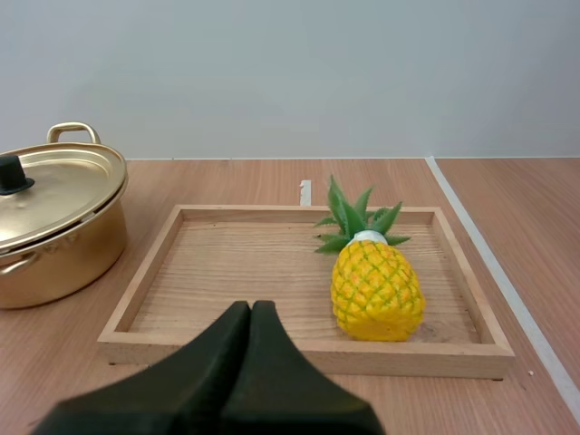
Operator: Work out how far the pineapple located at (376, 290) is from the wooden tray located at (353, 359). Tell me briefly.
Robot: Somewhere around 4.9cm.
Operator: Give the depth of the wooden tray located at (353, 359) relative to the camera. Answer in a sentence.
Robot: That's 21.7cm.
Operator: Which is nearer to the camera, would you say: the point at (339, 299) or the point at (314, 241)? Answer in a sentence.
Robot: That would be the point at (339, 299).
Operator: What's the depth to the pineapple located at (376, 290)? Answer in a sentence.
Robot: It's about 20.3cm away.
